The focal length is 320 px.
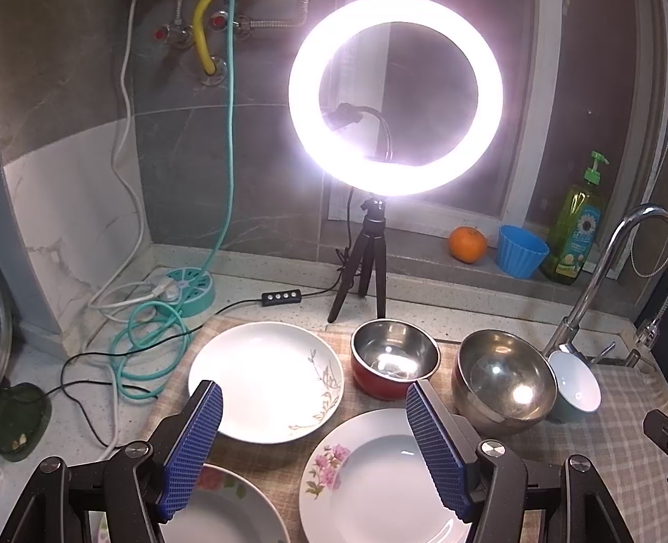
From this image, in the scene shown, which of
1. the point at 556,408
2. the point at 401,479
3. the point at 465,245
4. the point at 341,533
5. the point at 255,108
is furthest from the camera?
the point at 465,245

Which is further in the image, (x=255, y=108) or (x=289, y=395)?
(x=255, y=108)

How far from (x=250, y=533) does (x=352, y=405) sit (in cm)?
19.1

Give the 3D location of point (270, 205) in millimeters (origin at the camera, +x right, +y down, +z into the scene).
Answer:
(-110, -116, 548)

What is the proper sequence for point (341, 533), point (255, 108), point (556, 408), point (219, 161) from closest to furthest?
point (341, 533), point (556, 408), point (255, 108), point (219, 161)

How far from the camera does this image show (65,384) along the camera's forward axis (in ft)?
1.090

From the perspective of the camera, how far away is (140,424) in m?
0.320

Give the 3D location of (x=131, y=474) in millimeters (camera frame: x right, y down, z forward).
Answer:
(-49, 49, 56)

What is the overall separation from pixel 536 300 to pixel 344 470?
0.520 m

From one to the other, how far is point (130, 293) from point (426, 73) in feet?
2.279

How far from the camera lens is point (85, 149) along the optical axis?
14.45 inches

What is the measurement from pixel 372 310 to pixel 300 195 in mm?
236

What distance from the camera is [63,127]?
30.9 centimetres

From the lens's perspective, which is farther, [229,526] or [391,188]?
[391,188]

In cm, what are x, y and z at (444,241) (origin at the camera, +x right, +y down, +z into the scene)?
(22.8, -6.4, 64.3)

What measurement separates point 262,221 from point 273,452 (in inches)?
15.45

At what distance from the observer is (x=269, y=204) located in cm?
54.8

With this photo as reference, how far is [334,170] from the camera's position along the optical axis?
15.12 inches

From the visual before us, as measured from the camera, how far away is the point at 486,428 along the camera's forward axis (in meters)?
0.301

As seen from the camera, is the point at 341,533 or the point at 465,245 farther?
the point at 465,245

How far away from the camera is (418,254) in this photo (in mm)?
585

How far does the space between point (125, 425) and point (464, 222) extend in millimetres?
701

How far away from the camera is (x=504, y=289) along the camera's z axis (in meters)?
0.573
